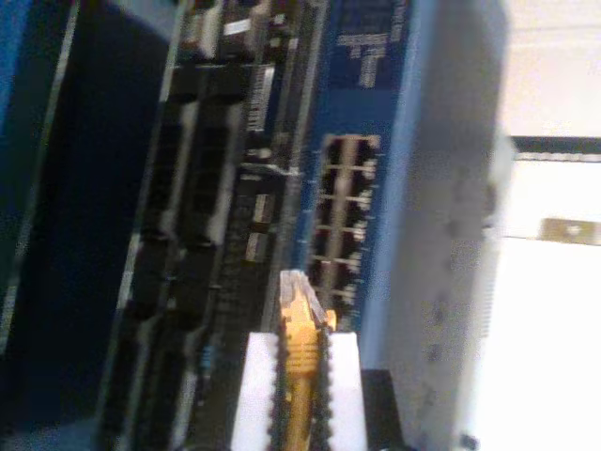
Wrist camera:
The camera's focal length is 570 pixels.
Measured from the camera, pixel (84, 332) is 43 cm away.
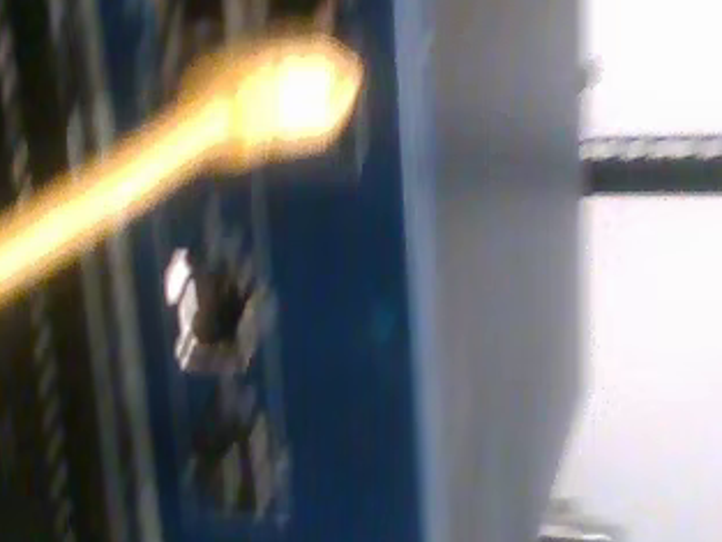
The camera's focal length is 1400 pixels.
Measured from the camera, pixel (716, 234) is 94 cm away.
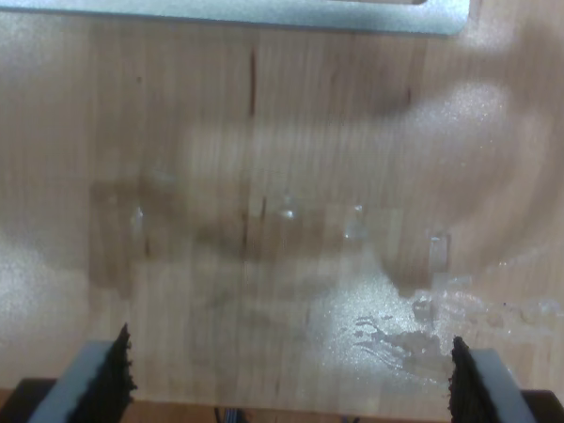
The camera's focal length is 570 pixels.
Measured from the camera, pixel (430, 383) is 18 cm away.
